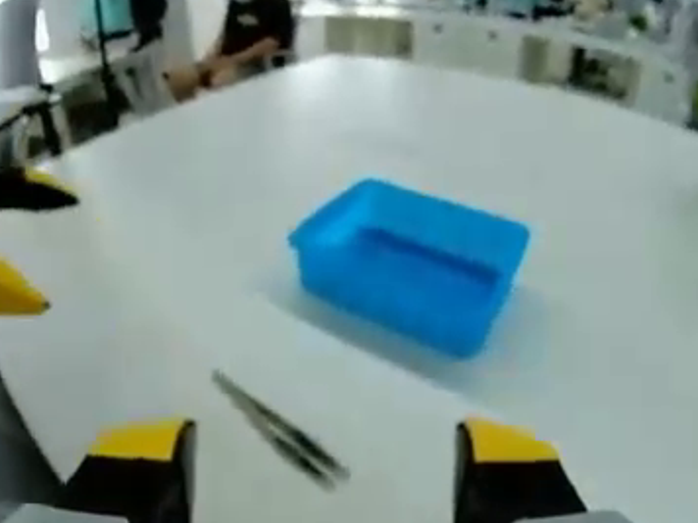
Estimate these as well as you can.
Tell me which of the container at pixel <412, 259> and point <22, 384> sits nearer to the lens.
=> Pretty sure it's point <22, 384>.
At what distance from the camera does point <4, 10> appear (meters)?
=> Roughly 0.526 m.
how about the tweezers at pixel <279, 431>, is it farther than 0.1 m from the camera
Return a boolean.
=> True
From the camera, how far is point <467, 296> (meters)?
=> Depth: 0.344 m.
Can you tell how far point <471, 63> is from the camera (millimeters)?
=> 2316 mm.
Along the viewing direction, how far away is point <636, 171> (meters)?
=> Maybe 0.539 m.
